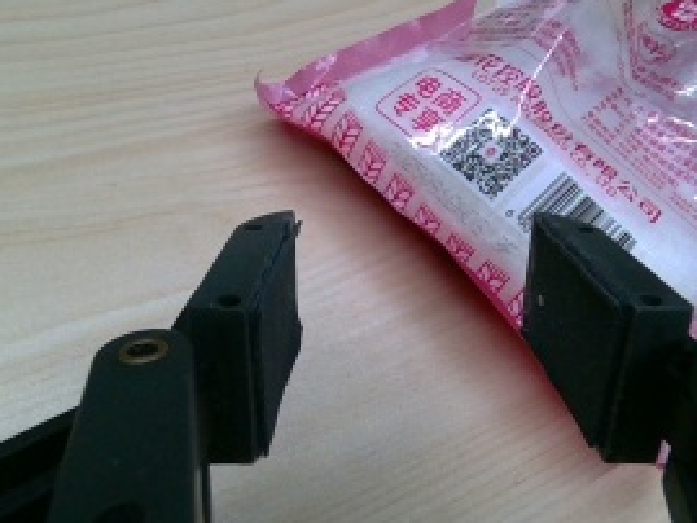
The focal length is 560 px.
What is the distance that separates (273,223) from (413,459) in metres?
0.07

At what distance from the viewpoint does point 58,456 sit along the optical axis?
0.233 ft

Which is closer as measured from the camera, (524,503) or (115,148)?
(524,503)

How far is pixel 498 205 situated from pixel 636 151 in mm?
62

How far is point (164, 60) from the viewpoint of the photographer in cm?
21.4

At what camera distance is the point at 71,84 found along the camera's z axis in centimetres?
20.0

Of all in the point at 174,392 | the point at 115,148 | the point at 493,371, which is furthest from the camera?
the point at 115,148

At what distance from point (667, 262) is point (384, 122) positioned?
0.09 meters

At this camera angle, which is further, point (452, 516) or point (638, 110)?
point (638, 110)

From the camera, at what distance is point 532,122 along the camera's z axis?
165 mm

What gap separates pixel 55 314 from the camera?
15.0cm

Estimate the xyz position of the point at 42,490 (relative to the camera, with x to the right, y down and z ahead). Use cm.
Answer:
(-3.5, 2.6, 6.6)

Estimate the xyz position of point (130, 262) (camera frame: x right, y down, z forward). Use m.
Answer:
(-0.061, 0.000, 0.162)

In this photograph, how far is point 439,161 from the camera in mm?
163

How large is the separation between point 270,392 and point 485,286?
8.4cm

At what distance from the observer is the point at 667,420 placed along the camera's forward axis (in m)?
0.08

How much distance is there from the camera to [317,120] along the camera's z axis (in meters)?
0.18
